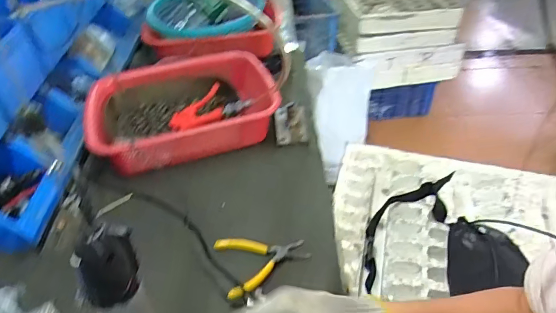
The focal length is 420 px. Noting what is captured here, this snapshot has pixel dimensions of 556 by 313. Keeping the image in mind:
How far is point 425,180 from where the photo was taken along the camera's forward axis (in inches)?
37.18

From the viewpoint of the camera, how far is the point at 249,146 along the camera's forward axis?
82.6 centimetres

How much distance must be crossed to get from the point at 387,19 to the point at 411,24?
113mm

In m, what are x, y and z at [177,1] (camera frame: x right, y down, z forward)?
(-0.250, -0.388, 1.058)

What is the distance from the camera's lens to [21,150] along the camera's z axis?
71.6 centimetres

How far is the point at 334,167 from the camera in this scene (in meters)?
1.81

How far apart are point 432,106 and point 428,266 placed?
179.4 centimetres

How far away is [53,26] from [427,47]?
5.504 feet

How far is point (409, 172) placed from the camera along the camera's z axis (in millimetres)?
986

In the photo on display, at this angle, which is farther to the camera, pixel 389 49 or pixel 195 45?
pixel 389 49

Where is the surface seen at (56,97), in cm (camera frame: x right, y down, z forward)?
(-43.5, -11.7, 83.4)

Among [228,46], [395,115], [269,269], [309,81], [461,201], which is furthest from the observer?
[395,115]

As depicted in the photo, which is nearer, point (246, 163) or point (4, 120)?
point (4, 120)

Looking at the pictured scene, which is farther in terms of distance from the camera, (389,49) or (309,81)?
(389,49)

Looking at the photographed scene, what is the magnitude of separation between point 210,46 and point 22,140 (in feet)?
1.68

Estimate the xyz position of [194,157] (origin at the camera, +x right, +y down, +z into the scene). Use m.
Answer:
(-0.161, 0.003, 0.818)

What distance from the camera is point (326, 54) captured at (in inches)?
73.99

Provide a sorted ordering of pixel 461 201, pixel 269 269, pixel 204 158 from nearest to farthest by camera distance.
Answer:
1. pixel 269 269
2. pixel 204 158
3. pixel 461 201

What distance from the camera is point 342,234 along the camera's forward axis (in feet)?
2.64

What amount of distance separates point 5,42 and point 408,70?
68.38 inches

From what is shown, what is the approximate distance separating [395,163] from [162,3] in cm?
70.2

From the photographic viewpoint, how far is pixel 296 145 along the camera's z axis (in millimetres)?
828

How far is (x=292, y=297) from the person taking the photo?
359 mm
